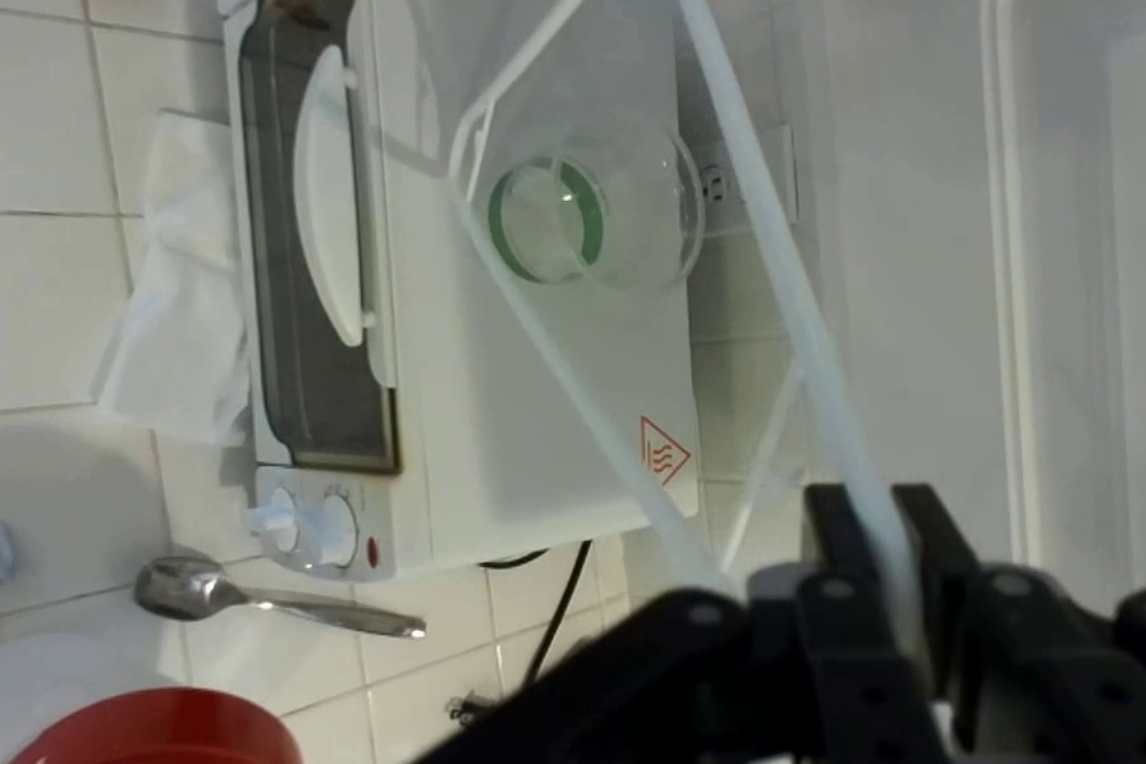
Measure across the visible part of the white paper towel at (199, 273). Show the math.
Physical span ≈ 19.4 cm
Opposite edges: (165, 433), (230, 132)
Span in pixels = sqrt((230 - 165)^2 + (433 - 132)^2) = 308 px
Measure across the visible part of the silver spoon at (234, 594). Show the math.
Physical span ≈ 17.1 cm
Opposite edges: (136, 583), (386, 611)
Span in pixels = sqrt((386 - 136)^2 + (611 - 583)^2) = 252 px
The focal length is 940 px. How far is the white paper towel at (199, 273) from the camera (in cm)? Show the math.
Distance = focal length * physical span / span in pixels = 940 * 19.4 / 308 = 59.2 cm
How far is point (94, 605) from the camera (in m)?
0.556
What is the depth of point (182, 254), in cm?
57.8
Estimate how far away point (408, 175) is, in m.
0.478
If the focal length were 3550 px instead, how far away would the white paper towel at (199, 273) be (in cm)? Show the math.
Distance = focal length * physical span / span in pixels = 3550 * 19.4 / 308 = 223.6 cm
